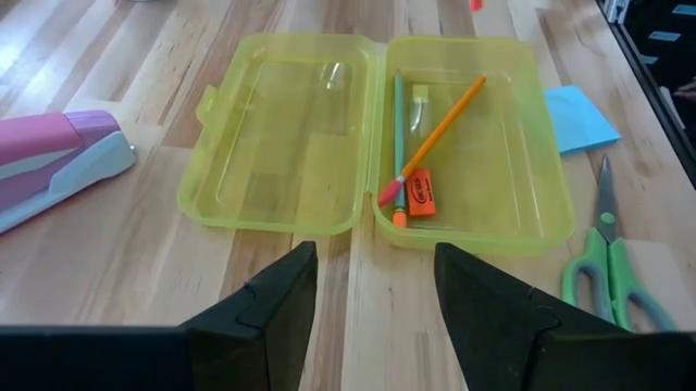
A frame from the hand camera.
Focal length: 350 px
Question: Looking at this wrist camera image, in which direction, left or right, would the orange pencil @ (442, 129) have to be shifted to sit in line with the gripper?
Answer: Left.

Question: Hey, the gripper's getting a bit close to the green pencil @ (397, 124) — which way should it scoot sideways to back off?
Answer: Left.

